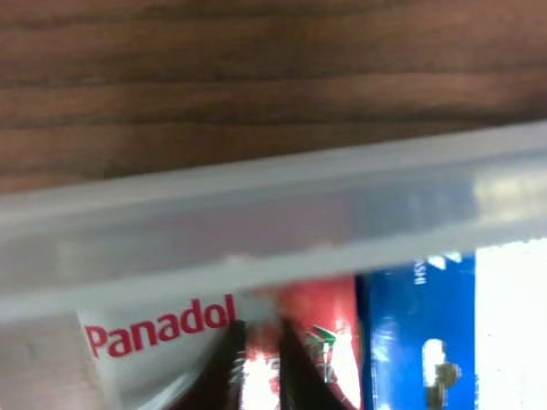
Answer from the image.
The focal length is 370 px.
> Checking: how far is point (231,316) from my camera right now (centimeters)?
approximately 9.3 cm
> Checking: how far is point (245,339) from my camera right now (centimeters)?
approximately 9.1 cm
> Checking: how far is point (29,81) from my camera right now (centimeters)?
approximately 10.4 cm
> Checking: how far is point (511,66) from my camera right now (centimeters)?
approximately 12.3 cm
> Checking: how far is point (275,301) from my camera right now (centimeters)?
approximately 9.4 cm
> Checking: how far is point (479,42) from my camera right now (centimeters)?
approximately 12.0 cm
